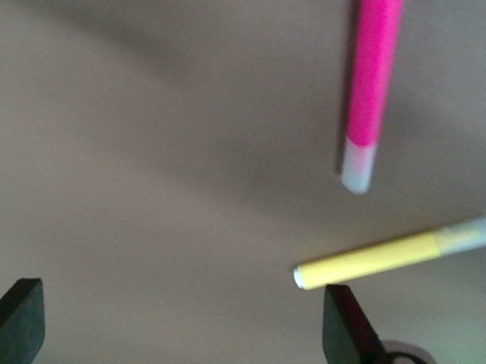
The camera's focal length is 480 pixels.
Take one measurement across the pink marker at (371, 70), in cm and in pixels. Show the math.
Actual size ~ 1.8 cm
Edges: (354, 68), (391, 73)
Size in the image = sqrt((391 - 354)**2 + (73 - 68)**2) = 37 px
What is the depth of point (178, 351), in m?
0.444
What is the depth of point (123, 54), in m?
0.229
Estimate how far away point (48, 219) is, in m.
0.321
